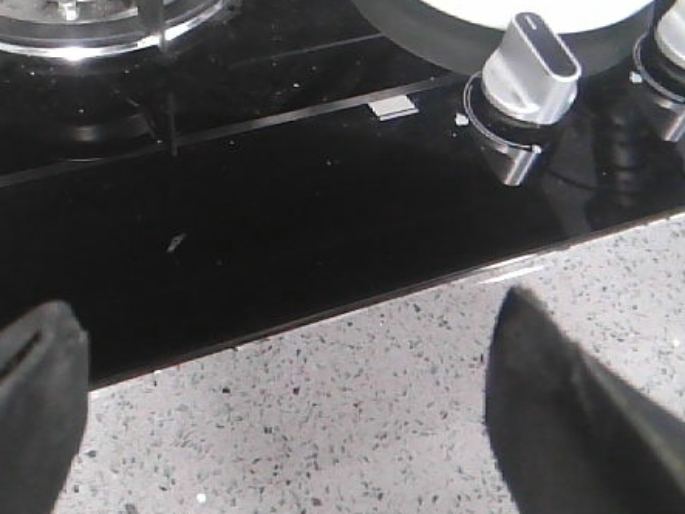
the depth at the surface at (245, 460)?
Roughly 25.6 centimeters.

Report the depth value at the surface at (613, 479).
The surface at (613, 479) sits about 8.6 centimeters away.

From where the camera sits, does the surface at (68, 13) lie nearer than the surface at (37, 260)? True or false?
false

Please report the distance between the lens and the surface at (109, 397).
It's about 26.0 centimeters away.

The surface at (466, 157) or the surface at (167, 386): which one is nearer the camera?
The surface at (167, 386) sits closer.

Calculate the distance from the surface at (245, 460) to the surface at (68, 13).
~21.5 centimeters

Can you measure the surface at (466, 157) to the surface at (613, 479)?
About 25.5 centimeters, straight-line.

